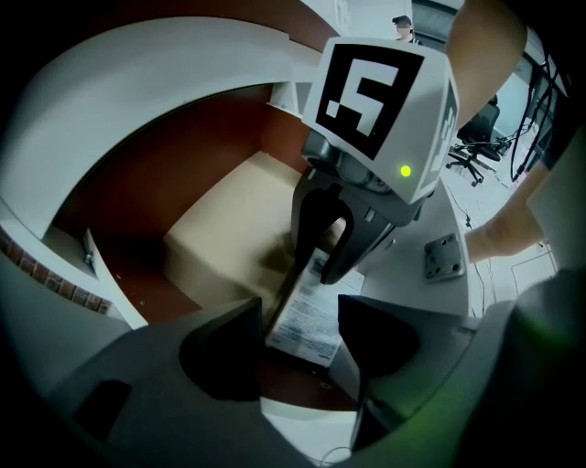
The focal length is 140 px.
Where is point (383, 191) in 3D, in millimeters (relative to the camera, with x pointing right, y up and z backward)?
(68, 31, -96)

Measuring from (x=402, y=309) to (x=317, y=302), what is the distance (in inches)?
5.39

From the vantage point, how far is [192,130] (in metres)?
0.11

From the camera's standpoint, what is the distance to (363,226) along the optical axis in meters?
0.12

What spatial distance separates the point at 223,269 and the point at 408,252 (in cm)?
23.2

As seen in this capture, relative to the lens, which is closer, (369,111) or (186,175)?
(369,111)

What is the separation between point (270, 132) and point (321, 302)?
29.1 centimetres

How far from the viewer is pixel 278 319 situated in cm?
14.4

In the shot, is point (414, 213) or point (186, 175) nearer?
point (414, 213)

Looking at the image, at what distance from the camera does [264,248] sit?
0.19 metres

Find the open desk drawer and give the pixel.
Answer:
(137, 192)

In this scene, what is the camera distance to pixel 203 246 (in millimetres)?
166

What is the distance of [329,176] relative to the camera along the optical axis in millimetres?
130

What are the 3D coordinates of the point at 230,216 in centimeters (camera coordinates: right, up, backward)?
(-9.9, 2.3, -19.3)

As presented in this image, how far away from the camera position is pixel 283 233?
0.686 feet

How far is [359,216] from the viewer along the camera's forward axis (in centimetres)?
11.7

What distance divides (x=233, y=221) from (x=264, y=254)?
0.07 metres

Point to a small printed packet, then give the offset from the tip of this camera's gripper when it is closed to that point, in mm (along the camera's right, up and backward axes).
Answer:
(307, 320), offset (5, -56, -41)
